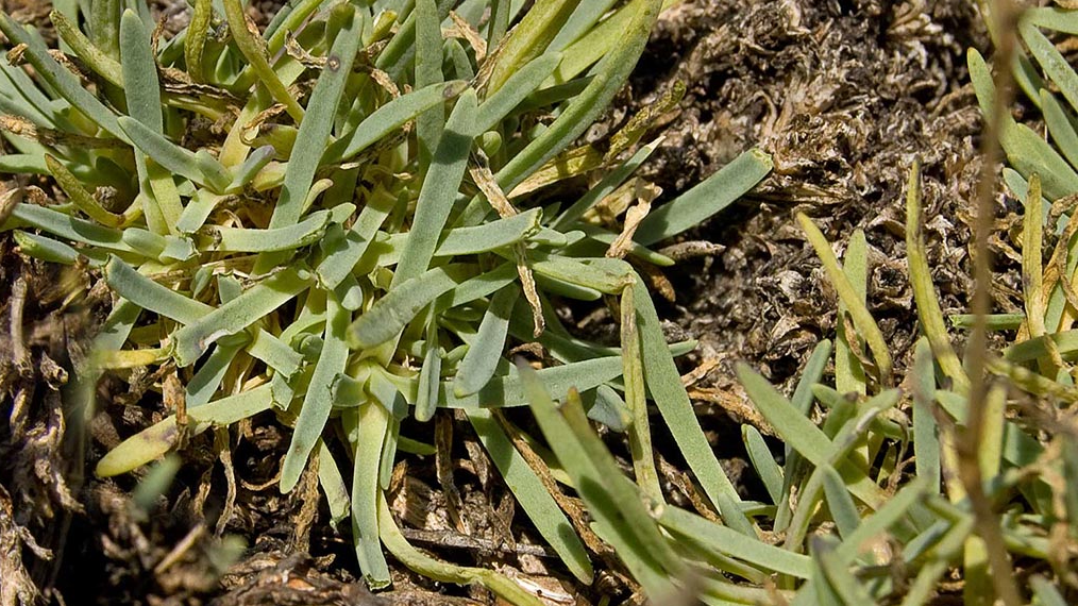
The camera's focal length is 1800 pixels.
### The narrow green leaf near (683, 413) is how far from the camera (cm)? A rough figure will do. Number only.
18

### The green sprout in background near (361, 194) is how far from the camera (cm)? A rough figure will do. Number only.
19

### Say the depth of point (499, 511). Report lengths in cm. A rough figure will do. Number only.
18

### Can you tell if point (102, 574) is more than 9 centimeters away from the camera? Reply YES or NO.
YES

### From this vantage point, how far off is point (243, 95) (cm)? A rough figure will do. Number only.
19

